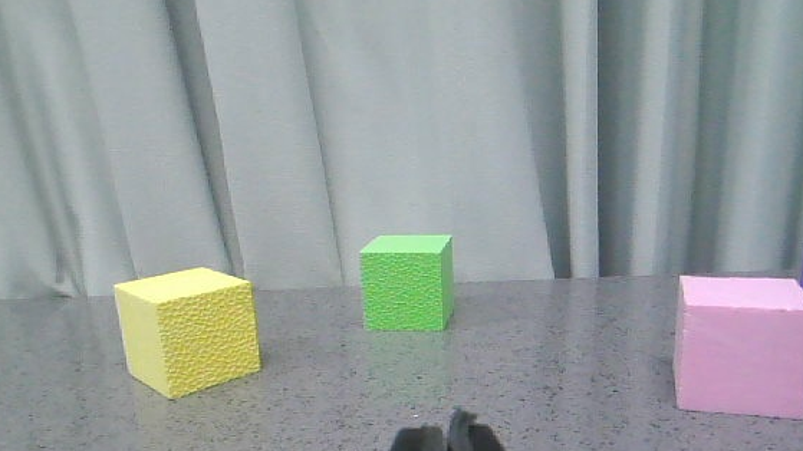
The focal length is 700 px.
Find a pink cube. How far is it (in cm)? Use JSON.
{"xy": [744, 329], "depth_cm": 36.1}
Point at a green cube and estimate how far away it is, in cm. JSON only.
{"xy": [408, 296], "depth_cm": 51.3}
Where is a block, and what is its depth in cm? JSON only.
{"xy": [188, 322], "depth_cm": 41.8}
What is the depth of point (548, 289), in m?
0.617
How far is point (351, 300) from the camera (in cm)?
60.4
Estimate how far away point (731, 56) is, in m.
0.634
